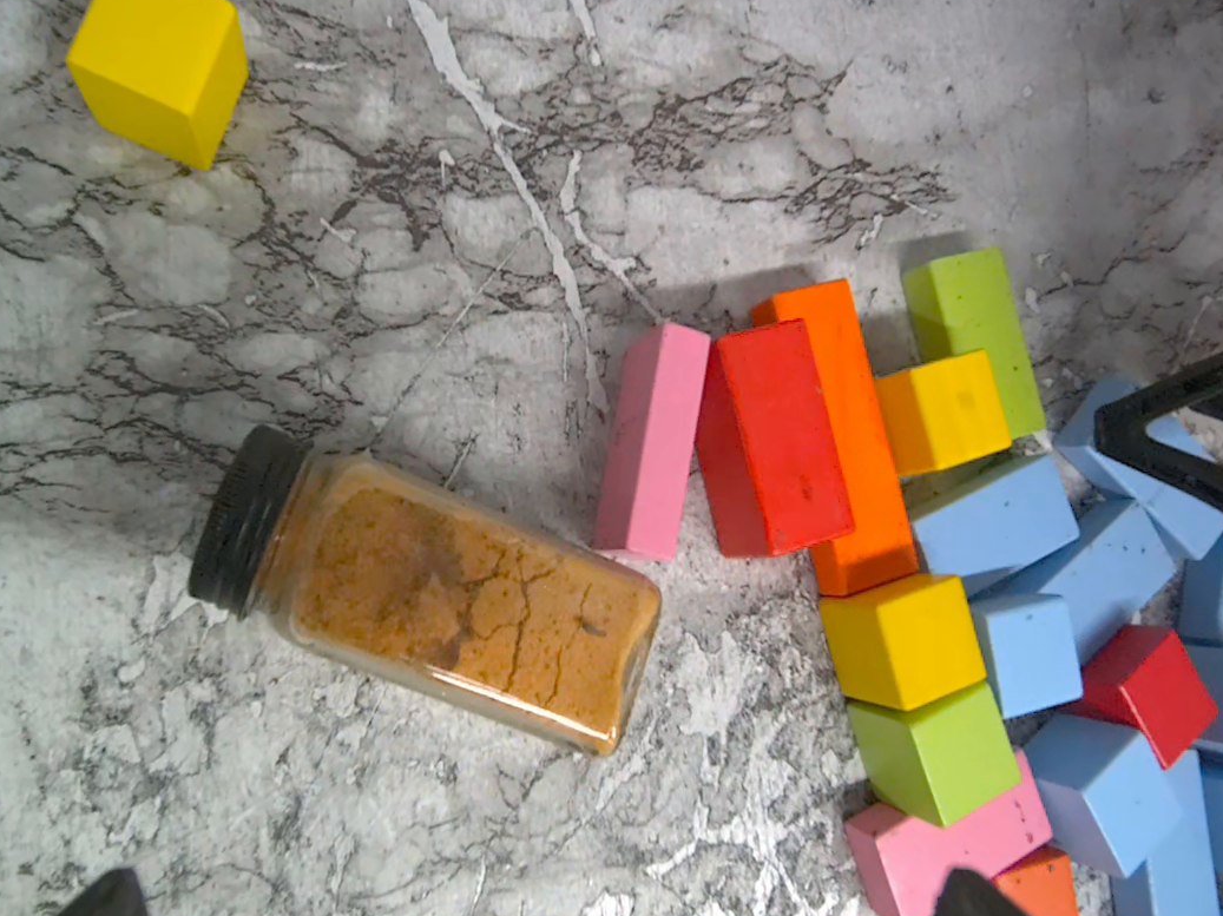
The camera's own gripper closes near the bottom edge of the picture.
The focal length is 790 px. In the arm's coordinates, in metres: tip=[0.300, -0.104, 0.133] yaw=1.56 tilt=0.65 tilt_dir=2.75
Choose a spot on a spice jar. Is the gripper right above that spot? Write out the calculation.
Spice jar: at (385, 571)
Going straight down, the gripper lands at: (396, 721)
Error right in the image ≈ -0.008 m
Error up in the image ≈ 0.037 m
Image right, in the arm's axes = (cos(yaw), sin(yaw)) = (cos(1.56), sin(1.56)) = (0.011, 1.000)
Image up, in the arm's axes = (-sin(yaw), cos(yaw)) = (-1.000, 0.011)
Move = error right × image right + error up × image up = -0.008 × (0.011, 1.000) + 0.037 × (-1.000, 0.011) = (-0.037, -0.008) m
Goal = tip + move = (0.300, -0.104) + (-0.037, -0.008) = (0.263, -0.112) m
Length of the move = √((-0.037)² + (-0.008)²) = 0.038 m
Lined up (within 0.02 m)? 0.038 ≥ 0.02, so no
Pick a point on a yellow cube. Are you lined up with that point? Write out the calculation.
Yellow cube: at (157, 59)
Going straight down, the gripper lands at: (396, 721)
Error right in the image ≈ -0.063 m
Error up in the image ≈ 0.147 m
Image right, in the arm's axes = (cos(yaw), sin(yaw)) = (cos(1.56), sin(1.56)) = (0.011, 1.000)
Image up, in the arm's axes = (-sin(yaw), cos(yaw)) = (-1.000, 0.011)
Move = error right × image right + error up × image up = -0.063 × (0.011, 1.000) + 0.147 × (-1.000, 0.011) = (-0.148, -0.061) m
Goal = tip + move = (0.300, -0.104) + (-0.148, -0.061) = (0.152, -0.165) m
Length of the move = √((-0.148)² + (-0.061)²) = 0.160 m
Lined up (within 0.02 m)? 0.160 ≥ 0.02, so no
